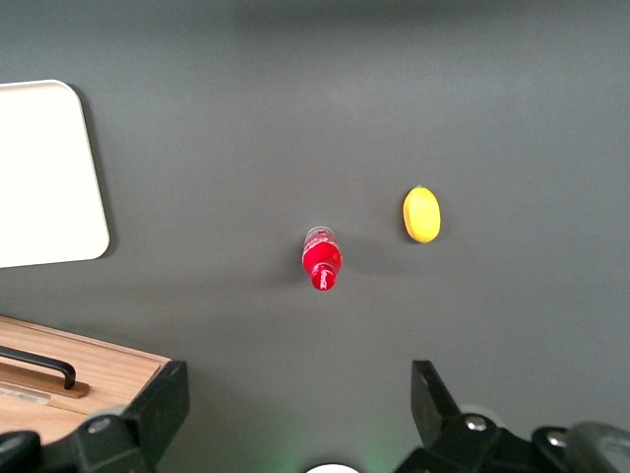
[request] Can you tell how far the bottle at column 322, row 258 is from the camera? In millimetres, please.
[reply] 449 mm
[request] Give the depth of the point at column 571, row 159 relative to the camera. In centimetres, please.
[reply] 59.0 cm
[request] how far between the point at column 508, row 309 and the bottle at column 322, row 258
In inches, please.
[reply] 15.1 in
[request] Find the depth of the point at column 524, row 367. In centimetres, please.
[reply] 66.2 cm
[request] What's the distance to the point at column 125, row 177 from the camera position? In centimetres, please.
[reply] 57.4 cm
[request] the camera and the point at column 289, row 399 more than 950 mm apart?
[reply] nope
